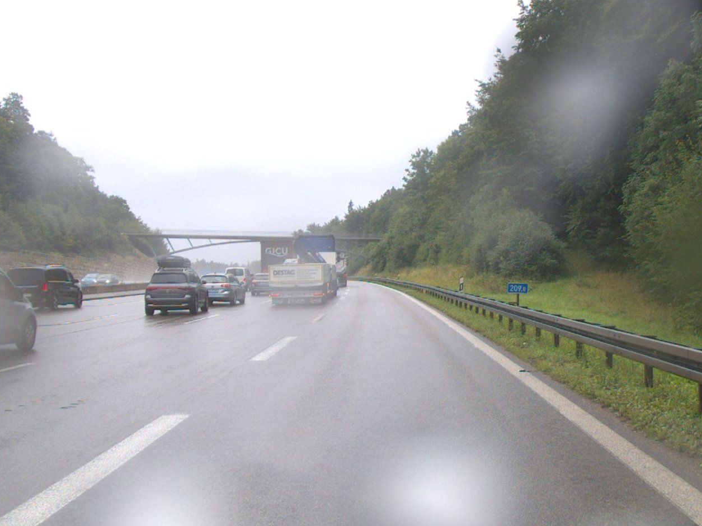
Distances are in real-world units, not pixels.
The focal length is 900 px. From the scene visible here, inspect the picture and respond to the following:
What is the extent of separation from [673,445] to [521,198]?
71.0 meters

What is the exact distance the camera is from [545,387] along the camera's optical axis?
467 inches

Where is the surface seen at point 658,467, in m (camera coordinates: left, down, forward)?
(-2.44, 1.55, 7.02)

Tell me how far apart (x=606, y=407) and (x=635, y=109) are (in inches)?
1562

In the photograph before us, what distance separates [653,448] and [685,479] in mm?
1119

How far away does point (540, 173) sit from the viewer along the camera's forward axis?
2717 inches

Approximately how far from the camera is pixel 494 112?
72814 millimetres

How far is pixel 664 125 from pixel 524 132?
100ft

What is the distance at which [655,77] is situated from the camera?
4630cm

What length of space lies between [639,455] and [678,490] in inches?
43.7

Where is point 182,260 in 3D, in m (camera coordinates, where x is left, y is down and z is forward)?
(6.08, -0.08, 33.26)

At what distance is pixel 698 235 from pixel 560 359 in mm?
10815

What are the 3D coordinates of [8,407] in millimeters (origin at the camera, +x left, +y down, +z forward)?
(3953, 1595, 10789)

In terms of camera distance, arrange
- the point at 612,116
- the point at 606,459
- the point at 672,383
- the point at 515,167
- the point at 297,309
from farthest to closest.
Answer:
the point at 515,167 → the point at 612,116 → the point at 297,309 → the point at 672,383 → the point at 606,459

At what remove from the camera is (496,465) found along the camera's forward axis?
23.6 feet

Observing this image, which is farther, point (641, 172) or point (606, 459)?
point (641, 172)

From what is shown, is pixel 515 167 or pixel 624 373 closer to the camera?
pixel 624 373

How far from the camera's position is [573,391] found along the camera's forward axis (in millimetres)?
11363

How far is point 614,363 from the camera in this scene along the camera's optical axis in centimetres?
1304

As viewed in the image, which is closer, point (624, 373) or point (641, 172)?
point (624, 373)

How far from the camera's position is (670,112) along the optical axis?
39617 mm

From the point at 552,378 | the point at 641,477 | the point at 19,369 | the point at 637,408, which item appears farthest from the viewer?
the point at 19,369

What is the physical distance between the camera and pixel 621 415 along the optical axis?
31.3 feet
